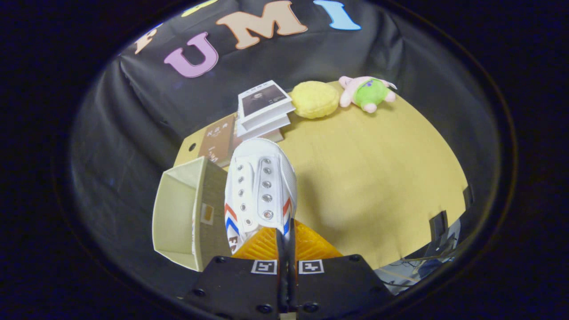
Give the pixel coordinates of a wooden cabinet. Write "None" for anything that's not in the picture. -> None
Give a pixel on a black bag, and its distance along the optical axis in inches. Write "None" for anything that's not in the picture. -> None
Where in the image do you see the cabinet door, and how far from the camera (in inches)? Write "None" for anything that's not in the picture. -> None
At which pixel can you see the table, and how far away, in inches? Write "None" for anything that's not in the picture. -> (378,178), 12.1 in
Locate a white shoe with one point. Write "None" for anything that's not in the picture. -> (260,186)
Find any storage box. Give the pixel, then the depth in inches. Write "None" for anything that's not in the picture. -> (186,213), 13.5 in
